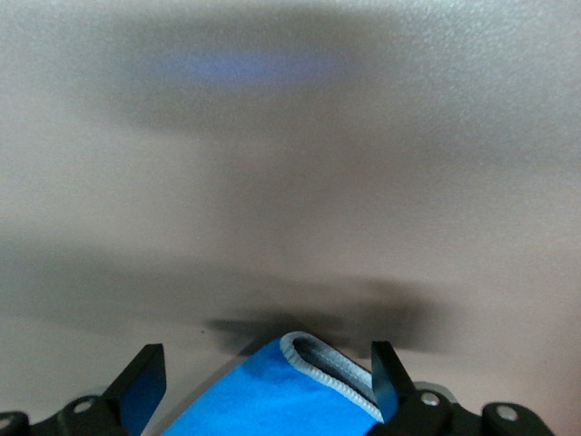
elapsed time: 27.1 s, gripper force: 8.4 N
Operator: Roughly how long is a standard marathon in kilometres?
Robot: About 42 kilometres
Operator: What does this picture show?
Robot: A blue fabric item with a pale stitched edge sits between two black gripper fingers, over a plain greyish surface with soft shadows.
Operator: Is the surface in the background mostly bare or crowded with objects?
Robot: The surface is mostly bare.
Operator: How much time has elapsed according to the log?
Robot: The elapsed time is 27.1 s.
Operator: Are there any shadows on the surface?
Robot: Yes, there are dark, soft shadows on the surface.
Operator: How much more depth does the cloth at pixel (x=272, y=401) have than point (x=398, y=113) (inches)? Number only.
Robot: 1.9
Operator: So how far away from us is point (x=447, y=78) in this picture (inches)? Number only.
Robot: 4.1
